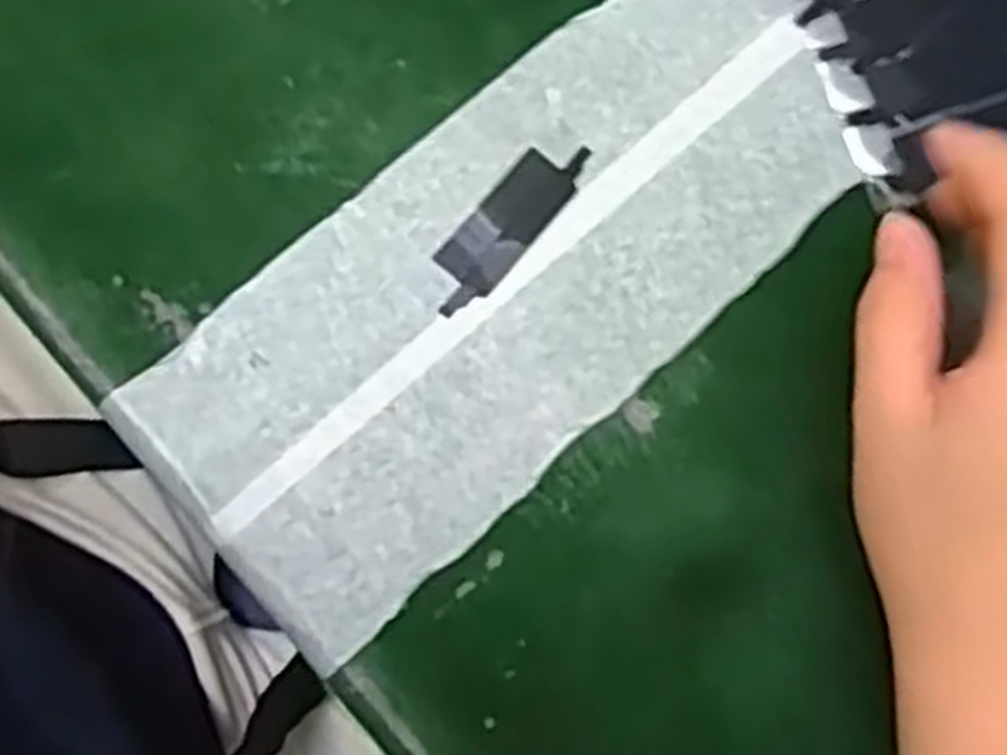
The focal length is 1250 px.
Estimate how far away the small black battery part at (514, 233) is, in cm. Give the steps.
Edge pixels: (581, 147), (437, 311)
Physical span ~ 6.0 cm
Apparent span = sqrt((581 - 437)**2 + (311 - 147)**2) = 218 px
Distance = focal length * physical span / apparent span = 1250 * 6.0 / 218 = 34.4 cm
